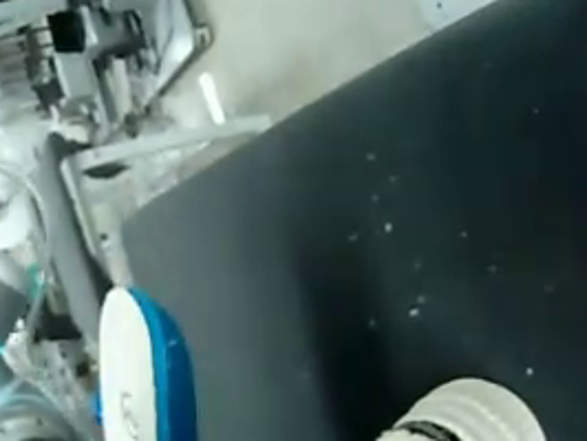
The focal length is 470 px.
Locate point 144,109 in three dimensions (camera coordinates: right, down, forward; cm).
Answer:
(-77.6, -62.4, 240.5)

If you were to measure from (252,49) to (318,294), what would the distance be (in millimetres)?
1398

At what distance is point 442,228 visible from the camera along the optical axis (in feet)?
0.637

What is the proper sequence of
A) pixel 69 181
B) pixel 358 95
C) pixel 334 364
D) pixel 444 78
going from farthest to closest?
pixel 69 181 > pixel 334 364 > pixel 358 95 > pixel 444 78

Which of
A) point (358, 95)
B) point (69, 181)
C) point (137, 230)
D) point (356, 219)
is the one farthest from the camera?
point (69, 181)

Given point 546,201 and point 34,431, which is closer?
point 546,201

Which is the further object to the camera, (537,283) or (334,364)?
(334,364)

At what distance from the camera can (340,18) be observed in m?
1.166

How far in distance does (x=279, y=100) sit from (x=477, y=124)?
138.6 cm

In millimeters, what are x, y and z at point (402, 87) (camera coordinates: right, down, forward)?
(49, -57, 192)

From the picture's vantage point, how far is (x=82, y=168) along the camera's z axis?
1.228 metres

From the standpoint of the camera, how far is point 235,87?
5.560 ft

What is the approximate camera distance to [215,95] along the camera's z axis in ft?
6.001

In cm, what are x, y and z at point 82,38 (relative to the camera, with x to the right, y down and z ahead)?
(-98.7, -95.9, 206.0)

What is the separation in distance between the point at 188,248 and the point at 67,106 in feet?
9.969

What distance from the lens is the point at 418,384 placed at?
22.4 centimetres

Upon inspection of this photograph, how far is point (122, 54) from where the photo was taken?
2.145 meters

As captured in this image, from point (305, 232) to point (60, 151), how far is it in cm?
116.0

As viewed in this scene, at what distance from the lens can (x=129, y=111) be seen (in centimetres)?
264.5

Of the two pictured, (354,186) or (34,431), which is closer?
(354,186)

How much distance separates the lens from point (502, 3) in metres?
0.147

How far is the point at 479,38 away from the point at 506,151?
4.1 centimetres

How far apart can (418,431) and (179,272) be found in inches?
14.81
